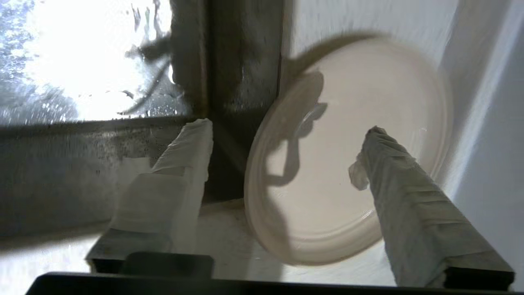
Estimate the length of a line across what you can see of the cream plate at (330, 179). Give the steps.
Real span: about 20.3 cm
Endpoints: (287, 263), (401, 44)
Apparent span = sqrt((401 - 287)^2 + (263 - 44)^2) = 247 px
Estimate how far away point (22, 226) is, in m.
0.185
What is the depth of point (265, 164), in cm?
20.3
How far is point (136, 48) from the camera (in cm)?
34.0
